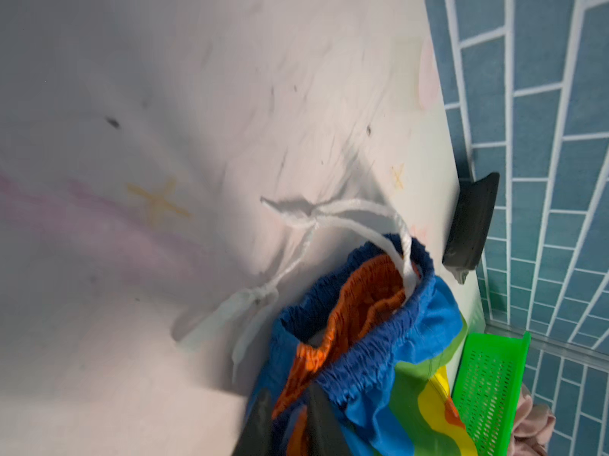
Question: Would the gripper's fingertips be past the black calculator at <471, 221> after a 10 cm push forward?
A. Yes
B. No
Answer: B.

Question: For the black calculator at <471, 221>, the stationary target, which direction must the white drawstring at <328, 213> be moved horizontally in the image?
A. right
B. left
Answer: A.

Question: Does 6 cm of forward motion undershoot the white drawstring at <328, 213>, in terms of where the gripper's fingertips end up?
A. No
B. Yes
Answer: B.

